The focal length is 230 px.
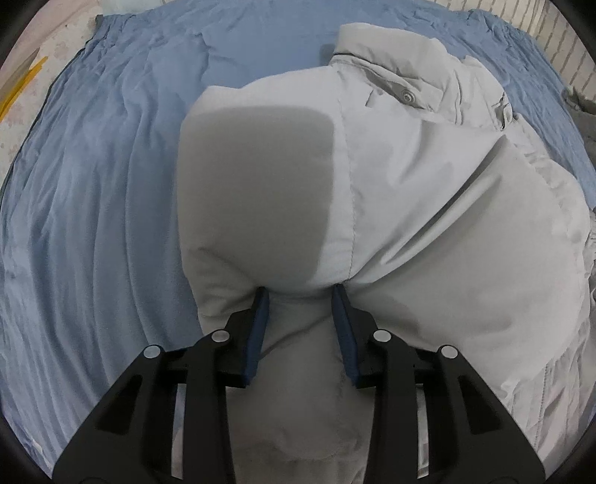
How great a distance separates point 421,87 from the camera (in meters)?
0.144

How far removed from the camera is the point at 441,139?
0.102 m

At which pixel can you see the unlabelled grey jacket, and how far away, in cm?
[428, 193], 10.1 cm

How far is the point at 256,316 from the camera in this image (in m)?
0.086

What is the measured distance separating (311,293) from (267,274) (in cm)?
2.3

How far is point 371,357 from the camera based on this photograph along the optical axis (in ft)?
0.215

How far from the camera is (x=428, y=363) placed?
0.061 m

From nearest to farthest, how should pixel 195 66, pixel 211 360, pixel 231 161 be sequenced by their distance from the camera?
pixel 211 360 → pixel 231 161 → pixel 195 66

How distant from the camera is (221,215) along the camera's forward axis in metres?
0.090

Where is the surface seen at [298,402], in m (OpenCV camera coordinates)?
(0.001, 0.074, 0.091)

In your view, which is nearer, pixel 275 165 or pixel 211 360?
pixel 211 360

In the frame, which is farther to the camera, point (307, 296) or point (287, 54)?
point (287, 54)

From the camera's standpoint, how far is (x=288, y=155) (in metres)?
0.089

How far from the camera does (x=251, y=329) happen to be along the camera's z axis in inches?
3.07

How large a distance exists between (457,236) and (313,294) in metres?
0.094

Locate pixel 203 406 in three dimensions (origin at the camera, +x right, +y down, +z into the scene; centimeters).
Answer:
(-2.3, 4.1, 4.5)

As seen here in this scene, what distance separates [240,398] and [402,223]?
11.4cm

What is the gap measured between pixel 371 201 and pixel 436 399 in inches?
3.35
